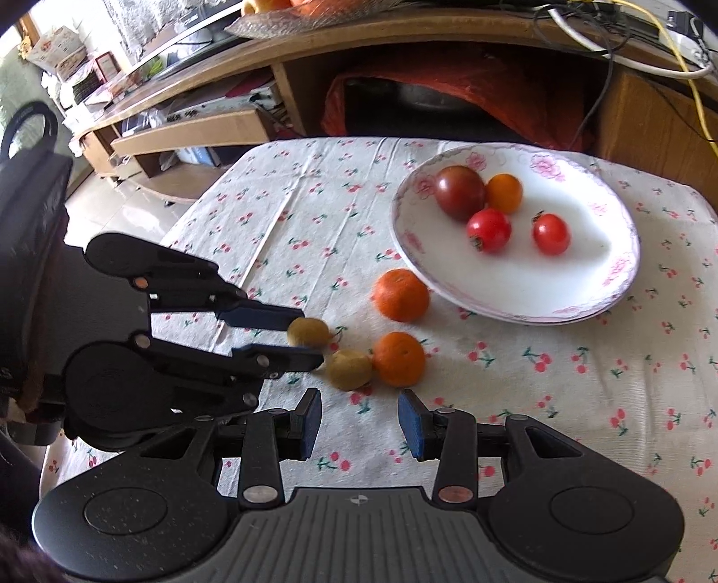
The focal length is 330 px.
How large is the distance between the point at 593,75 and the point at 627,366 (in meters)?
0.472

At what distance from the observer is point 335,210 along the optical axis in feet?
0.928

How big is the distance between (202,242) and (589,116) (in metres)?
0.507

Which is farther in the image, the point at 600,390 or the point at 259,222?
the point at 259,222

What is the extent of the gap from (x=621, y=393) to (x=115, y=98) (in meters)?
1.523

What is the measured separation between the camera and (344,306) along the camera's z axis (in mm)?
229

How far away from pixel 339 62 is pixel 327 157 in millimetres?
206

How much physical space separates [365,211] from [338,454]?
0.194m

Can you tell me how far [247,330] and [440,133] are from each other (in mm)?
340

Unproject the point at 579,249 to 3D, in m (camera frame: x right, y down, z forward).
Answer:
(0.158, -0.048, 0.201)

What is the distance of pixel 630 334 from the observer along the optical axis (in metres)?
0.166

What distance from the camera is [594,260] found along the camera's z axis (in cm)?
19.0

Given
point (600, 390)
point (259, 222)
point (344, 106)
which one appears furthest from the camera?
point (344, 106)

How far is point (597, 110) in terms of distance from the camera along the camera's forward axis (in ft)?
1.012

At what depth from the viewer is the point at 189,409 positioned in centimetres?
11.8

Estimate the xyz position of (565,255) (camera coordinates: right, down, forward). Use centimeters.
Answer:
(14.5, -4.3, 20.2)

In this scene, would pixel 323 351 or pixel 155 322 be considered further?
pixel 155 322

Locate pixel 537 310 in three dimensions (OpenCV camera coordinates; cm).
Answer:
(10.6, -0.3, 18.1)

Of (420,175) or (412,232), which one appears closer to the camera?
(412,232)

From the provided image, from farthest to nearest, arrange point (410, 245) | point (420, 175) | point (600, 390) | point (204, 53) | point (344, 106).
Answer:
1. point (204, 53)
2. point (344, 106)
3. point (420, 175)
4. point (410, 245)
5. point (600, 390)

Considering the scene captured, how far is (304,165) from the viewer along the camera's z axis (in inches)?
13.05

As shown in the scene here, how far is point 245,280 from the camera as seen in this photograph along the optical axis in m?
0.260

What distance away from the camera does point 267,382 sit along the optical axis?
20.8 cm
